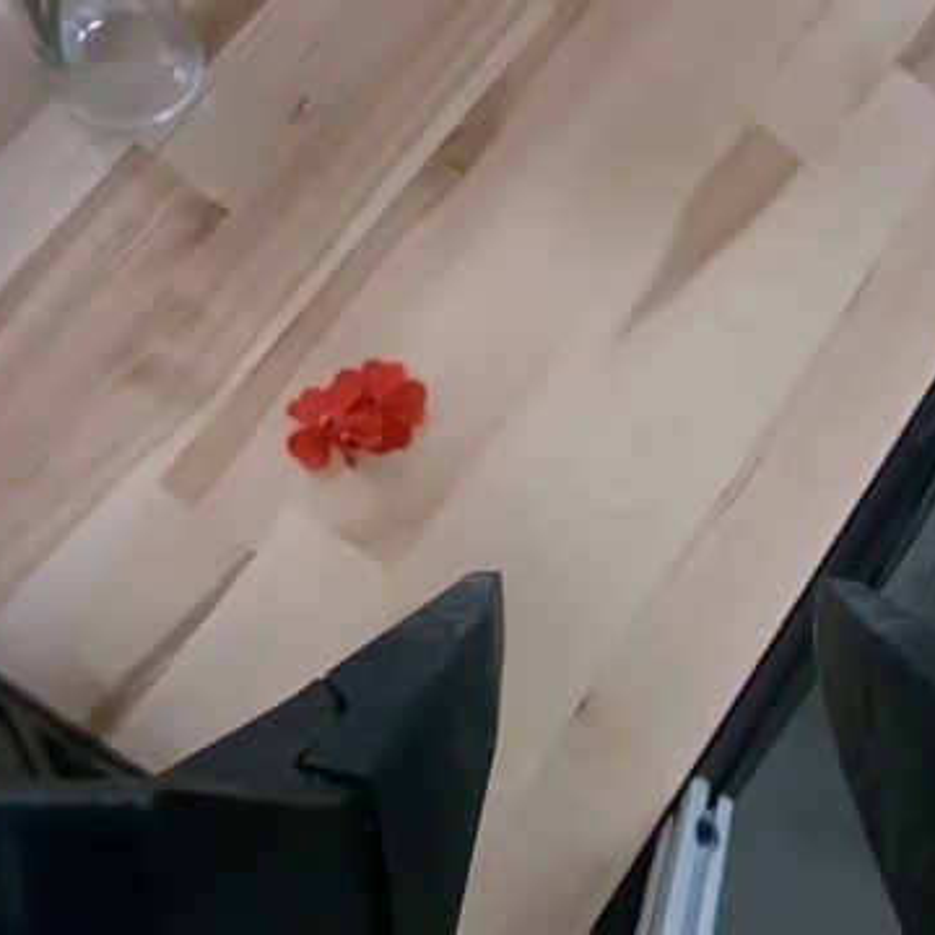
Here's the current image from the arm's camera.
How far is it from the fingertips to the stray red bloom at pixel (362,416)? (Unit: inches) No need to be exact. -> My estimate: 9 inches.
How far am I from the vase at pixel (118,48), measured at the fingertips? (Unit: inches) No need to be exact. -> It measures 13 inches.
